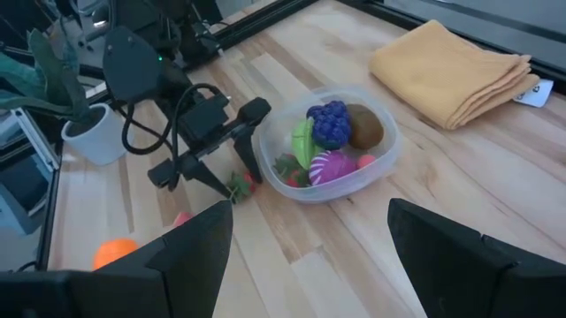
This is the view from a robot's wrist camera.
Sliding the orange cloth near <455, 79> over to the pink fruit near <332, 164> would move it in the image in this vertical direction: down.
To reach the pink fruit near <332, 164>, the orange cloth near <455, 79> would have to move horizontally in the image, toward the left.
